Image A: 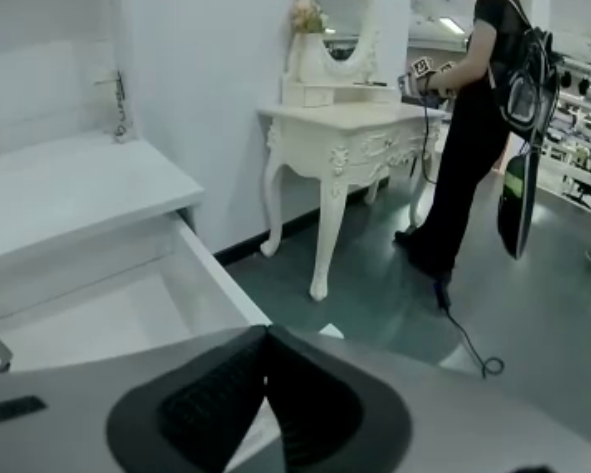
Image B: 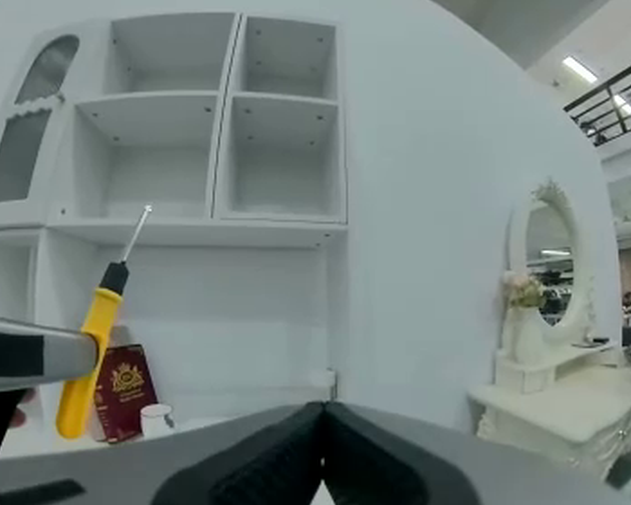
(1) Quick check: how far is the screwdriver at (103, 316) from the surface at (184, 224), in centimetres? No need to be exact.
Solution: Approx. 41 cm
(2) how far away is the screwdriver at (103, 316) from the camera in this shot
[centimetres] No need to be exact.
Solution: Approx. 13 cm
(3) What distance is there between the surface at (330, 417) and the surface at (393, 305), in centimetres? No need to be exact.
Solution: Approx. 74 cm
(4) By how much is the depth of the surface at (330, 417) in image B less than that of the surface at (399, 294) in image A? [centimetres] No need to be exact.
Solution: 111 cm
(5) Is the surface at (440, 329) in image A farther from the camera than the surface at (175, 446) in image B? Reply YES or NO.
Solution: YES
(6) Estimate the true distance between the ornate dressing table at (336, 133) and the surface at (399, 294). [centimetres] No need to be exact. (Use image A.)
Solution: Approx. 85 cm
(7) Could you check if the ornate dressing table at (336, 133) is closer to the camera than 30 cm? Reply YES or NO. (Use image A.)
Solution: NO
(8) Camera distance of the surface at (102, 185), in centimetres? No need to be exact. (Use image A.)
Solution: Approx. 29 cm
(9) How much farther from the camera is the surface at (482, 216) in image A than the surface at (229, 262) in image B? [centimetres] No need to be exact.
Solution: 118 cm
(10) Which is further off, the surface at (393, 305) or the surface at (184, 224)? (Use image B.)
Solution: The surface at (393, 305)
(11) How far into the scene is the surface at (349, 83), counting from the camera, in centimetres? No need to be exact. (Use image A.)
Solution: Approx. 106 cm
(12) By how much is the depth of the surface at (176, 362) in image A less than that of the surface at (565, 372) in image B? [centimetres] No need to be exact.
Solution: 69 cm
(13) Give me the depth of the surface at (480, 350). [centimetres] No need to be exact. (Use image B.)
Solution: Approx. 84 cm
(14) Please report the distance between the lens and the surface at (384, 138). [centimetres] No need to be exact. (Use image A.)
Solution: Approx. 86 cm
